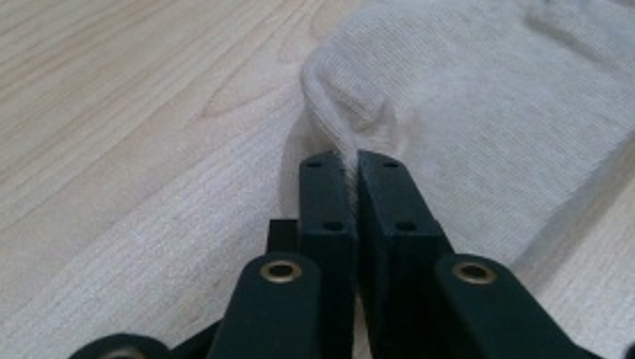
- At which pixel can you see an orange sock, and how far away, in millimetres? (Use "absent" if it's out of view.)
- absent
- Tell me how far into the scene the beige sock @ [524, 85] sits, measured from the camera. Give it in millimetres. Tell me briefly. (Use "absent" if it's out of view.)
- 143 millimeters.
